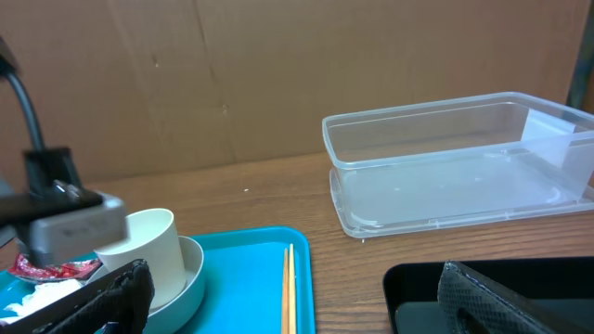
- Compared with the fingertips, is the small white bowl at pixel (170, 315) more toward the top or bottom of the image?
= Bottom
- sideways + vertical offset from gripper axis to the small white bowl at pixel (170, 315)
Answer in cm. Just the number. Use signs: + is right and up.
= (-11.2, -16.4)
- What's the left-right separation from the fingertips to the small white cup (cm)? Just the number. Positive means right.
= -13.2
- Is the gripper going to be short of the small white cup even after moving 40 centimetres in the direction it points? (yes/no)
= No
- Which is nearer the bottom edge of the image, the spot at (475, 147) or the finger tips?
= The finger tips
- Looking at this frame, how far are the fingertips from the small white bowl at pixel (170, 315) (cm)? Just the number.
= 23.0
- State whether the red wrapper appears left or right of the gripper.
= left
